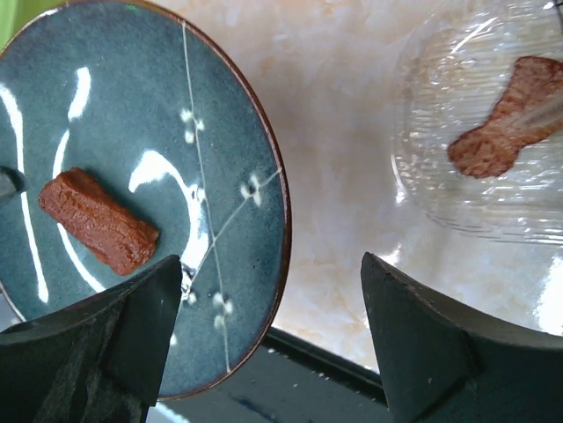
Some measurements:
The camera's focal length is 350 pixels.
Q1. Would the brown food scrap at pixel x=121, y=241 be described as being to the right of the gripper? Reply YES or NO.
A1. NO

Q2. Answer right or left: which side of the gripper is the plate at pixel x=118, y=92 on in the image?
A2. left

Q3. In screen terms, is the plate at pixel x=118, y=92 up or down from the brown food scrap at pixel x=121, y=241?
A3. up

